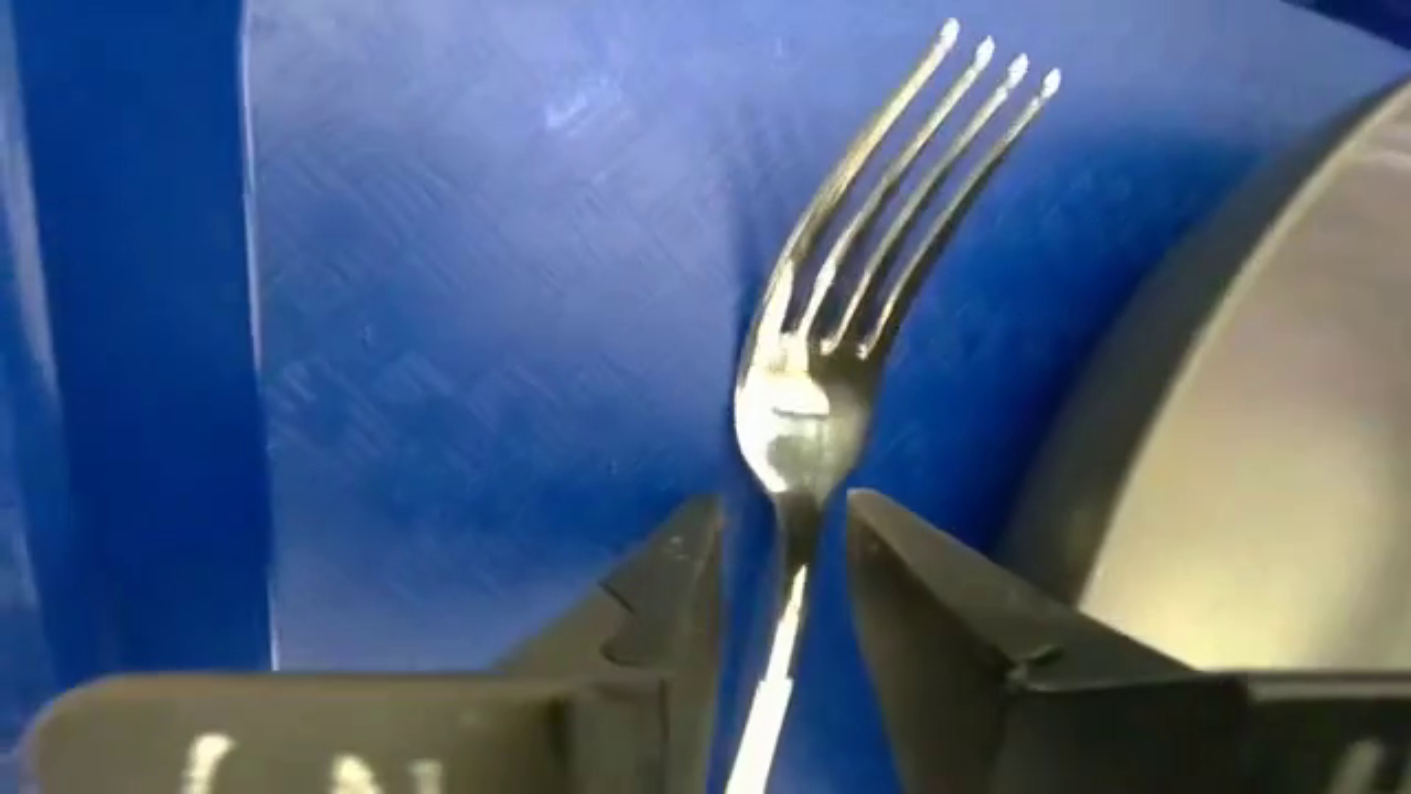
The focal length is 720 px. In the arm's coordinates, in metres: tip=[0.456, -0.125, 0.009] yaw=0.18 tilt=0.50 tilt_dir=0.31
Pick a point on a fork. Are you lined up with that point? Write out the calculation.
Fork: at (805, 424)
Where the gripper would land: (771, 524)
Error right in the picture ~ 0.006 m
Error up in the picture ~ 0.015 m
Picture right, in the arm's axes = (cos(yaw), sin(yaw)) = (cos(0.18), sin(0.18)) = (0.984, 0.179)
Picture up, in the arm's axes = (-sin(yaw), cos(yaw)) = (-0.179, 0.984)
Move = error right * picture right + error up * picture up = 0.006 * (0.984, 0.179) + 0.015 * (-0.179, 0.984) = (0.003, 0.016) m
New position = tip + move = (0.456, -0.125) + (0.003, 0.016) = (0.459, -0.109) m
Length of the move = sqrt(0.003**2 + 0.016**2) = 0.016 m
Lined up (within 0.02 m)? 0.016 < 0.02, so yes
